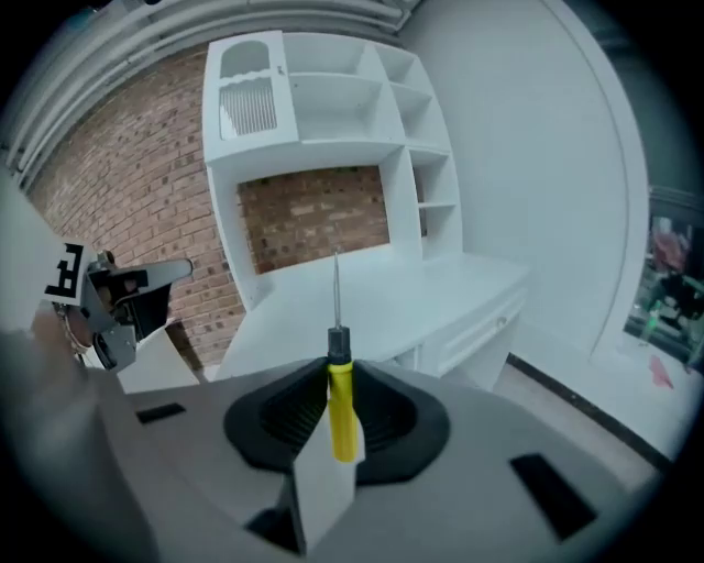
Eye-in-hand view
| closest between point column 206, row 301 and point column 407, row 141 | Point column 407, row 141. |
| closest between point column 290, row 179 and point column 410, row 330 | Point column 410, row 330. |
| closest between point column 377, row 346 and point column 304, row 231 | Point column 377, row 346. |
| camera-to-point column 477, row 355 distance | 678 millimeters. |
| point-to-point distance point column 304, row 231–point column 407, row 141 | 601 millimeters. |
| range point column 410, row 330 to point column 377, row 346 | 77 millimeters. |
